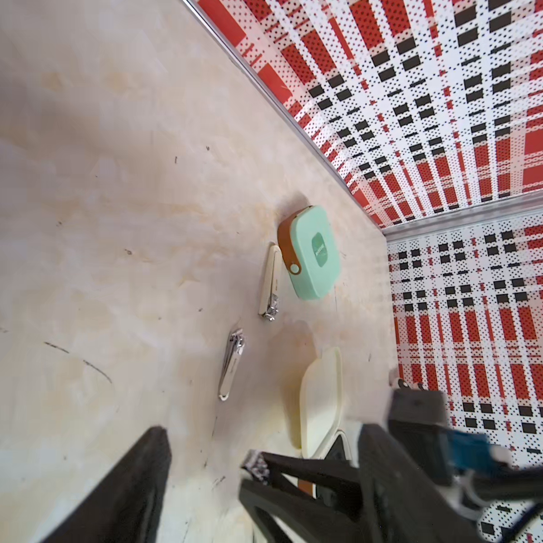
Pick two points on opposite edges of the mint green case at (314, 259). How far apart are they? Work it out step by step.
Real span ≈ 12.3 cm
Edge pixels: (314, 206), (314, 299)
Span in the image = 299 - 206 = 93 px
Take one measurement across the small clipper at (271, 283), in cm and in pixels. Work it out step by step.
Real span ≈ 8.8 cm
Edge pixels: (267, 319), (276, 245)
Span in the image = √((276 - 267)² + (319 - 245)²) = 75 px
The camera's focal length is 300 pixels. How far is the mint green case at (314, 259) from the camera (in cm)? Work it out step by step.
Depth = focal length · real span / span in the image = 300 · 12.3 / 93 = 39.7 cm
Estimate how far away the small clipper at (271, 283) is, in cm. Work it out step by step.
Depth = focal length · real span / span in the image = 300 · 8.8 / 75 = 35.2 cm
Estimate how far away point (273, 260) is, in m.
0.359
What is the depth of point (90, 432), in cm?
18.2
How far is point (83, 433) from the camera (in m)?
0.179
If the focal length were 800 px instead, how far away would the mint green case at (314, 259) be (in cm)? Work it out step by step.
Depth = focal length · real span / span in the image = 800 · 12.3 / 93 = 105.8 cm
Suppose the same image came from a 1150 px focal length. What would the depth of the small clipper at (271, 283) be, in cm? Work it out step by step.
Depth = focal length · real span / span in the image = 1150 · 8.8 / 75 = 134.9 cm
